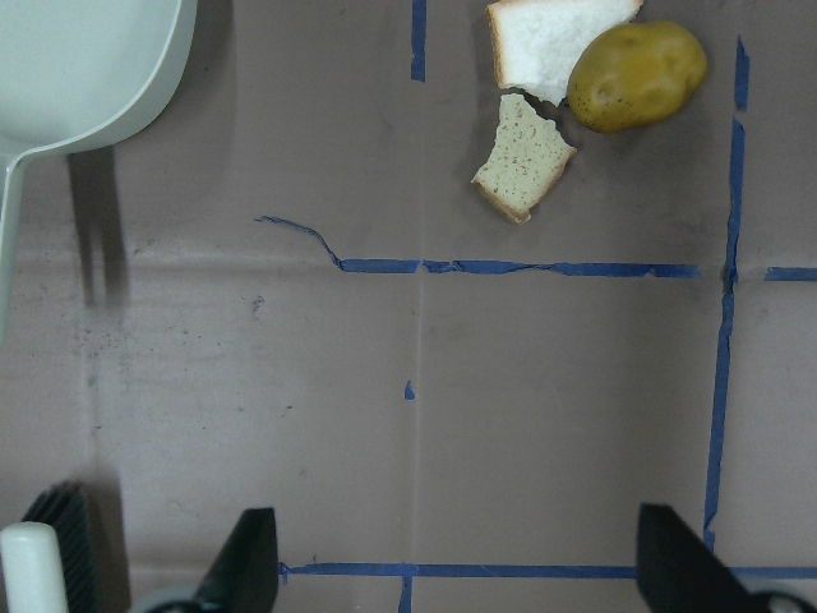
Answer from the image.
approach-axis distance from fingertips to the dustpan at (92,69) (inches):
11
Hand cam up/down from the tool axis for the yellow-brown potato at (640,70):
up
Up/down to aim the fingers at the dustpan at (92,69) (camera frame):
up
forward end effector travel left to the yellow-brown potato at (640,70) (inches):
10
left/right shift for the dustpan at (92,69) (inches):
left by 10
